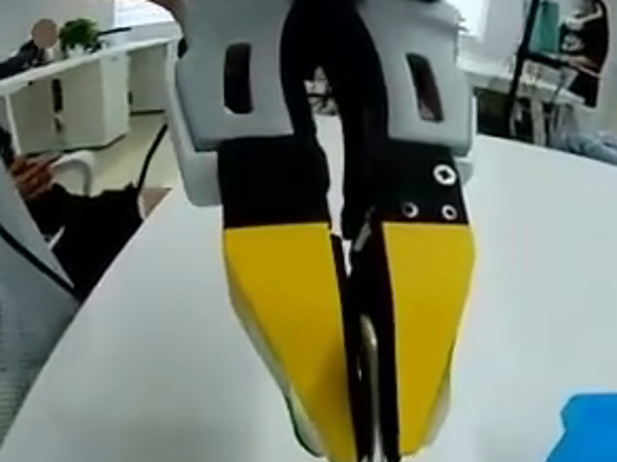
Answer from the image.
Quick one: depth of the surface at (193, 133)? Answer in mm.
Roughly 93mm.
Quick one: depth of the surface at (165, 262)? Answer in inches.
It's 12.9in away.
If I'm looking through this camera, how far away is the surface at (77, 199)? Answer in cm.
That's 88.4cm.
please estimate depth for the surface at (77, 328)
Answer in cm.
26.0cm.
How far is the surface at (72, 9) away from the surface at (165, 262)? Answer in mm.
Approximately 5013mm.
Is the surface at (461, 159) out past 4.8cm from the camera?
Yes.
